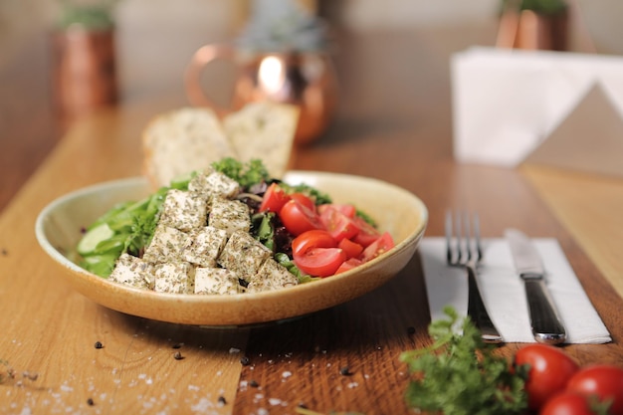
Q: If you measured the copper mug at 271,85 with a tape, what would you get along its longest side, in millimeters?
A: 141
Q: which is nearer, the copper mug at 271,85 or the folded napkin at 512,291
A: folded napkin
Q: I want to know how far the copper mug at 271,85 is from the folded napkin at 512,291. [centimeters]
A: 44.0
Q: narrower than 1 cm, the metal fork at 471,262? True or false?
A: false
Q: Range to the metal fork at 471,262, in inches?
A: 33.9
